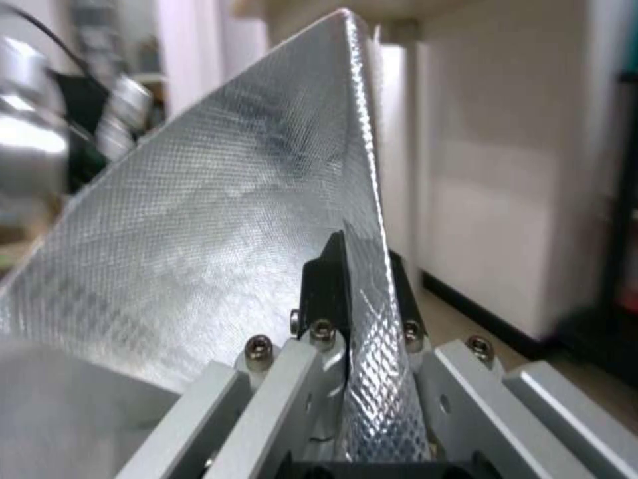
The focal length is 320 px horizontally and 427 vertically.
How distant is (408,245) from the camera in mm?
1152

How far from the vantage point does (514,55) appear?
0.77 meters

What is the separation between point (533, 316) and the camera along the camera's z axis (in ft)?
2.90

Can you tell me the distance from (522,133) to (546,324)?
0.40m

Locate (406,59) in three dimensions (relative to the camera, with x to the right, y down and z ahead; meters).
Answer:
(0.273, -0.438, 1.038)

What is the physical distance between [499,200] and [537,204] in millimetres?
87

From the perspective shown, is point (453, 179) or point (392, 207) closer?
point (453, 179)

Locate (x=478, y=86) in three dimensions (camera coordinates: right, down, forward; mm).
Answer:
(414, -306, 850)

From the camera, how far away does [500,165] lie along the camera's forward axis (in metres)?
0.83

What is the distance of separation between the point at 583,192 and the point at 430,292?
1.506 ft

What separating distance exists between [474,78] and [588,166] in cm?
33.5

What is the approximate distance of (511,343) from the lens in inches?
34.90

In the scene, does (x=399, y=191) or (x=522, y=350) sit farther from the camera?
(x=399, y=191)

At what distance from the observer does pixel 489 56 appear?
2.668 ft

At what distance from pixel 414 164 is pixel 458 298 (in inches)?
13.86

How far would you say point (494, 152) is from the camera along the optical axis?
839 mm

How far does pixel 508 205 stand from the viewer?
837 mm

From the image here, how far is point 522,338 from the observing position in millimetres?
890

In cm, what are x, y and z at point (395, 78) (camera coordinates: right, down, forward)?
(24.8, -41.0, 109.0)

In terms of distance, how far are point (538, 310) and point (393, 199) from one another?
1.705 ft

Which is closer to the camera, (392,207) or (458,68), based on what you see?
(458,68)
